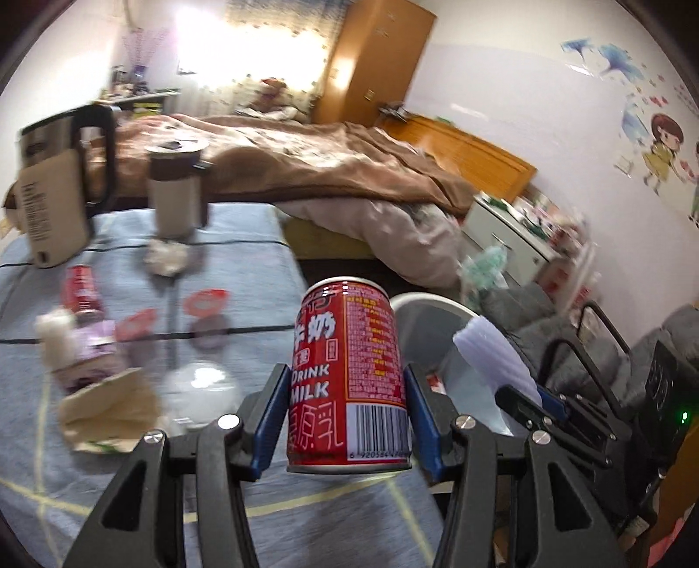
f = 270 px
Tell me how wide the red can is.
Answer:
4.6 cm
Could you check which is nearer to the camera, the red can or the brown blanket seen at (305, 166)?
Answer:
The red can
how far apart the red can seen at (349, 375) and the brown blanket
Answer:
83.3 cm
